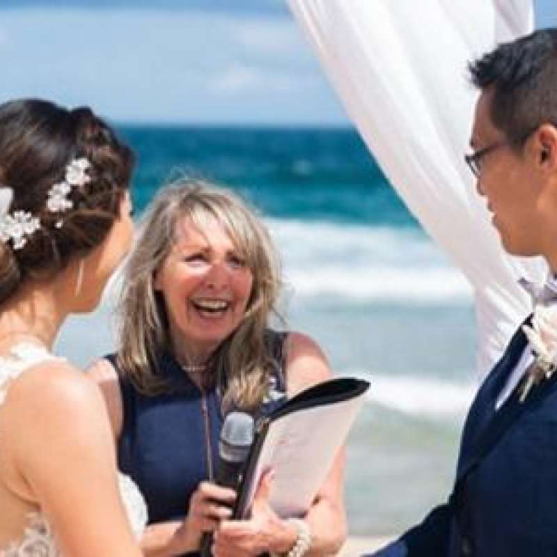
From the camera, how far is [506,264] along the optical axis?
6.46 metres

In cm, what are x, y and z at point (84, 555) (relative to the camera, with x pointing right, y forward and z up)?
(-27, 422, -39)

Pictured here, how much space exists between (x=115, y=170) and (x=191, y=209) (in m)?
1.57

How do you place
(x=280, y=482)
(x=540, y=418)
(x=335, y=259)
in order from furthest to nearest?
(x=335, y=259) → (x=280, y=482) → (x=540, y=418)

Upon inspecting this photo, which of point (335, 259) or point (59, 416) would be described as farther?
point (335, 259)

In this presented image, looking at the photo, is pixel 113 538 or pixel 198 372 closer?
pixel 113 538

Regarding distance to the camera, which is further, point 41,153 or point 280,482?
point 280,482

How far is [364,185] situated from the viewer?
178ft

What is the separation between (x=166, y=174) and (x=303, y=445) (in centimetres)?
141

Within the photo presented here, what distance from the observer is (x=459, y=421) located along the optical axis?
1936cm

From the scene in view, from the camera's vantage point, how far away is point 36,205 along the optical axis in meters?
4.50

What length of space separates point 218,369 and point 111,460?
1.95m

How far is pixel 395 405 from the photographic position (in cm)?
2142

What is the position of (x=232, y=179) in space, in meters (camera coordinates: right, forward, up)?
(-0.89, 57.67, 1.90)

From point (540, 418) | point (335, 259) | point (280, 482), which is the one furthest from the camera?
point (335, 259)

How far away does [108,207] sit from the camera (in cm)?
463

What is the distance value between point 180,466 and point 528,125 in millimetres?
2017

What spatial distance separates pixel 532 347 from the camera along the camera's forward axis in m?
4.20

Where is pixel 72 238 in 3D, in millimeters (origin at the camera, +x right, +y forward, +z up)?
(-310, 4522, 60)

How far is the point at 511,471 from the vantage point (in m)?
4.11

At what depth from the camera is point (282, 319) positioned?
21.3ft

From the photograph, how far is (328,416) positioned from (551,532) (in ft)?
4.04

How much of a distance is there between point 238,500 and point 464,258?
150 cm
